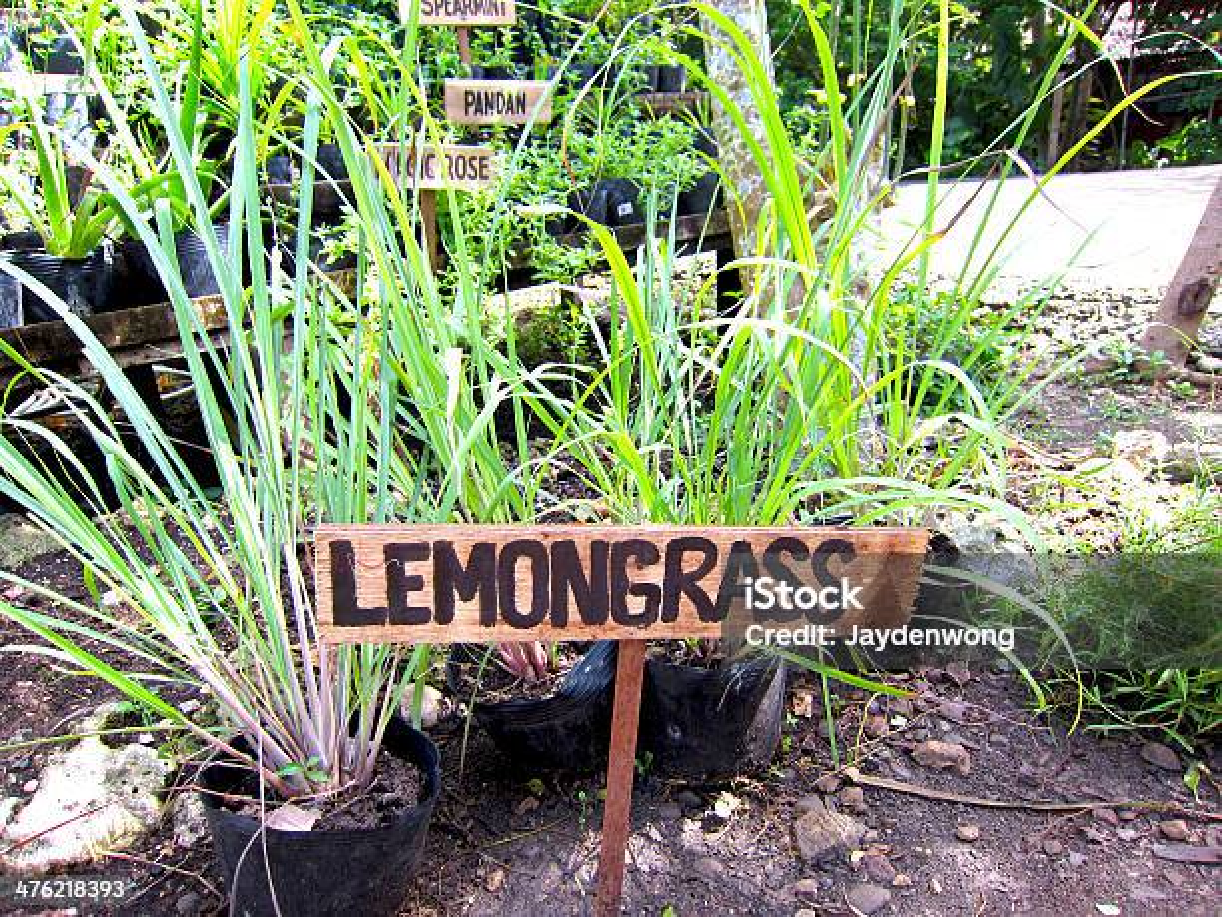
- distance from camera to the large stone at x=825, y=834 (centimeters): 116.7
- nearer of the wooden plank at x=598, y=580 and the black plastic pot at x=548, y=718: wooden plank
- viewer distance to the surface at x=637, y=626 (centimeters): 94.9
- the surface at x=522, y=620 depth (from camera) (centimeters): 93.6
